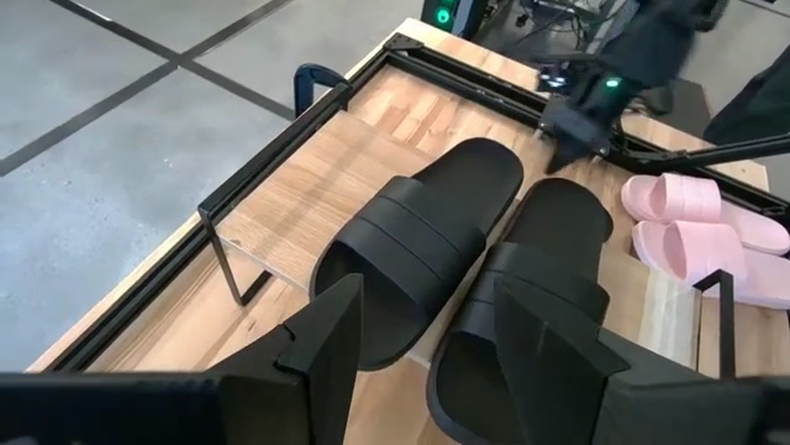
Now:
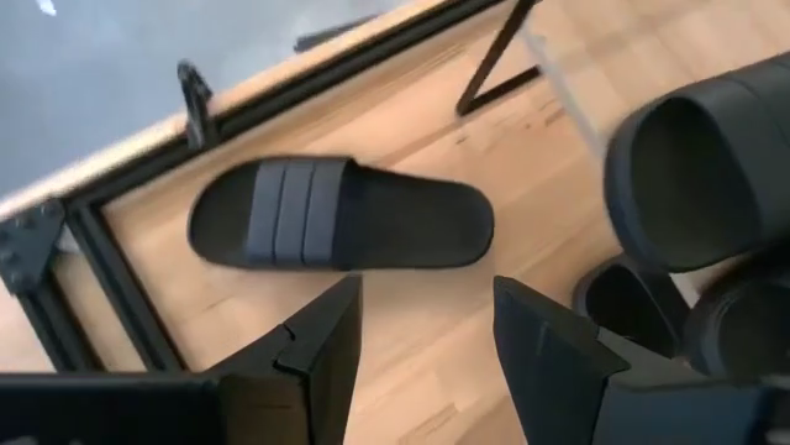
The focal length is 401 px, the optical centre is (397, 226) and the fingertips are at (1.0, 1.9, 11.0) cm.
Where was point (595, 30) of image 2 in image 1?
[275, 217]
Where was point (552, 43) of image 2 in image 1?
[246, 242]
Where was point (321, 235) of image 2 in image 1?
out of view
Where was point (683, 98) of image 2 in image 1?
[340, 241]
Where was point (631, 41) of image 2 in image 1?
[304, 211]
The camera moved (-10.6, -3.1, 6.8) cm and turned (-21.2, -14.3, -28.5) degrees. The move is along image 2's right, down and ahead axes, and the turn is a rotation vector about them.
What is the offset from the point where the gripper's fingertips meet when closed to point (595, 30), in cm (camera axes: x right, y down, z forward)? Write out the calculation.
Match in image 1: (275, 217)
Lens distortion: small
Corrected for the turn = (275, 217) rotated by (21.2, 14.3, 28.5) degrees = (427, 31)
Parallax in x = 427 - 595 = -168 px
Pixels from centre = 427 - 397 = 30 px
Depth = (focal length * move right - pixels from centre * move ahead) / parallax = (401 * (-10.6) - 30 * 6.8) / (-168) = (-4250.6 - 204) / (-168) = -4454.6 / (-168) = 26.5 cm
Right of the camera ~ 13.2 cm
Down from the camera ~ -13.1 cm
From the fingertips = (right, down, depth) - fingertips = (13.2, -13.1, 26.5) - (1.0, 1.9, 11.0) = (12.2, -15.0, 15.5) cm
If I closed now, would that point be between the fingertips? no
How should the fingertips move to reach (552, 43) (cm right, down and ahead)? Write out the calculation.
Match in image 1: (246, 242)
Lens distortion: small
Corrected for the turn = (246, 242) rotated by (21.2, 14.3, 28.5) degrees = (390, 44)
Parallax in x = 390 - 552 = -162 px
Pixels from centre = 390 - 397 = -7 px
Depth = (focal length * move right - pixels from centre * move ahead) / parallax = (401 * (-10.6) - (-7) * 6.8) / (-162) = (-4250.6 - (-47.6)) / (-162) = -4203 / (-162) = 25.9 cm
Right of the camera = (x - centre x) * depth / focal length = (552 - 397) * 25.9 / 401 = 10.0 cm
Down from the camera = (y - centre y) * depth / focal length = (43 - 226) * 25.9 / 401 = -11.8 cm
From the fingertips = (right, down, depth) - fingertips = (10.0, -11.8, 25.9) - (1.0, 1.9, 11.0) = (9.0, -13.7, 14.9) cm
If I closed now, would that point be between the fingertips? no
